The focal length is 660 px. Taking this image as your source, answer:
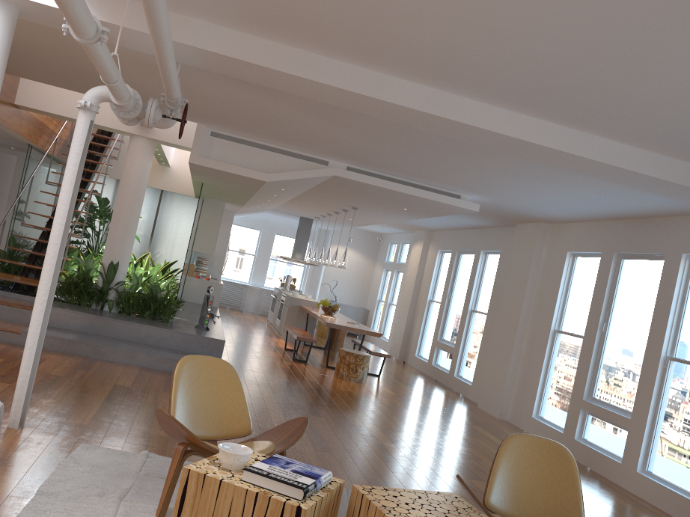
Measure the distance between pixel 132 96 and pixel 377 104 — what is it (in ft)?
5.34

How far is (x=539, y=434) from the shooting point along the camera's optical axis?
8.05 meters

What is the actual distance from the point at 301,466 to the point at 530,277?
6.66 m

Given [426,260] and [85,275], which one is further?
[426,260]

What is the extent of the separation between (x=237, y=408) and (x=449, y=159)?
3.29m

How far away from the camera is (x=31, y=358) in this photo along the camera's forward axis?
168 inches

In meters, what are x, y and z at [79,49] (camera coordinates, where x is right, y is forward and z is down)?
(-2.09, 5.23, -1.64)

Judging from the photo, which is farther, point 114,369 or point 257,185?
point 257,185

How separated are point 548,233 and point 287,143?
3.87 m

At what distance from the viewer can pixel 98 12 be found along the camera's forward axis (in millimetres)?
4080

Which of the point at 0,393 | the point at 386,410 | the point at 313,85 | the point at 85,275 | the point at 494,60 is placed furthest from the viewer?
the point at 85,275

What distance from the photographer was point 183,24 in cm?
418

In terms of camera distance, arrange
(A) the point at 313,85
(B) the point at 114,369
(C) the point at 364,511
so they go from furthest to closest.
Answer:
(B) the point at 114,369 > (A) the point at 313,85 > (C) the point at 364,511

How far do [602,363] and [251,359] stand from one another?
4.62 metres

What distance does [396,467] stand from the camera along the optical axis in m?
5.35

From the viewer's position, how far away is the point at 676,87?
3.59 meters

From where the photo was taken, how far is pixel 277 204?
1280cm

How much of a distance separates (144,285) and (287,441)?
17.5ft

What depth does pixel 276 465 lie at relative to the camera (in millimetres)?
2822

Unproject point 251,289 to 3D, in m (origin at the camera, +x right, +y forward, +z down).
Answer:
(-2.43, 17.30, 0.80)

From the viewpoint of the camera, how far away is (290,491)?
103 inches

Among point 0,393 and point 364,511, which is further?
point 0,393

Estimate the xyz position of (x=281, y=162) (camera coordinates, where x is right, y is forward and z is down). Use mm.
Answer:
(-723, 7598, -1095)
